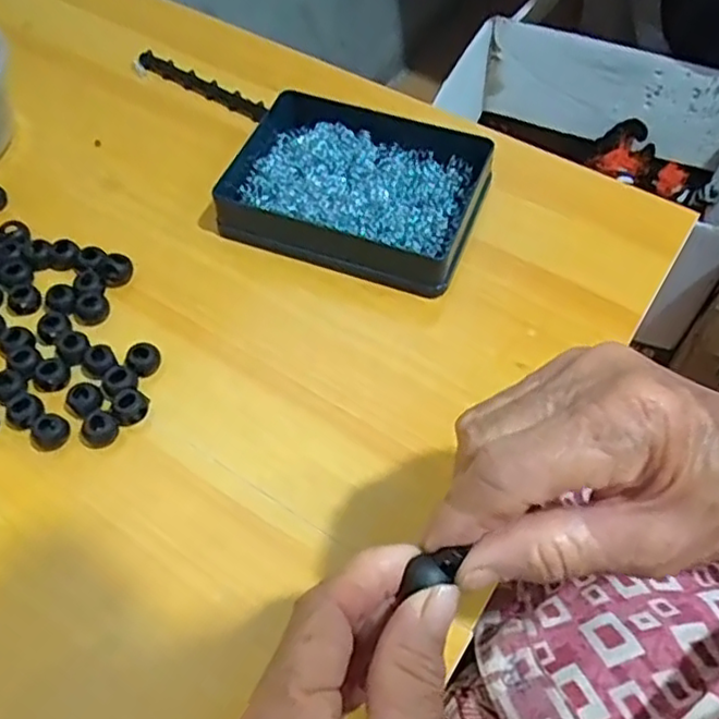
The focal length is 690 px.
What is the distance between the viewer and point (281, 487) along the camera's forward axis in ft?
1.11

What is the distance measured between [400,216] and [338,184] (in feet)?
0.14

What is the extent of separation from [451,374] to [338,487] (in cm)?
8.8

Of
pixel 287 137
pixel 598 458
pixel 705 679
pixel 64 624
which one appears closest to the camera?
pixel 598 458

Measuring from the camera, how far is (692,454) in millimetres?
201

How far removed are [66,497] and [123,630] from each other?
0.07 meters

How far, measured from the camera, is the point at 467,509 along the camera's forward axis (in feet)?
0.70

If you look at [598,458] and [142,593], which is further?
[142,593]

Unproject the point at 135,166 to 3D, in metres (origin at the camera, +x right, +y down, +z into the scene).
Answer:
(-0.150, -0.129, 0.463)

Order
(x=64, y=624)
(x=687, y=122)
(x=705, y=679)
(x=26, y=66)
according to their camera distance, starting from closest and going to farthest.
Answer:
(x=705, y=679)
(x=64, y=624)
(x=26, y=66)
(x=687, y=122)

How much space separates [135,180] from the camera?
0.46 meters

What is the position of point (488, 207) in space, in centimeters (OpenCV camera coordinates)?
(8.1, -9.5, 43.5)

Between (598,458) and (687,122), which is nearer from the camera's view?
(598,458)

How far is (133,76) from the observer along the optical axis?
0.51 m

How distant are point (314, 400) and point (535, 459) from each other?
0.18 m

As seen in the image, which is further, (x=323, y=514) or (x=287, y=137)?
(x=287, y=137)

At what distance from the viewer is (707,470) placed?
0.664 ft

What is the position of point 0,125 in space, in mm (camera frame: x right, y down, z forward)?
(-249, -162, 480)

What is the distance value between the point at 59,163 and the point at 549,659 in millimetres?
419

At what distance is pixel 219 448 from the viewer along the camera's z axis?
34.9 centimetres

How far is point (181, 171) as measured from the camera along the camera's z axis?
460 mm

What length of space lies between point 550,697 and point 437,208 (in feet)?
0.88

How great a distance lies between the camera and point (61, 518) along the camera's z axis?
13.01 inches
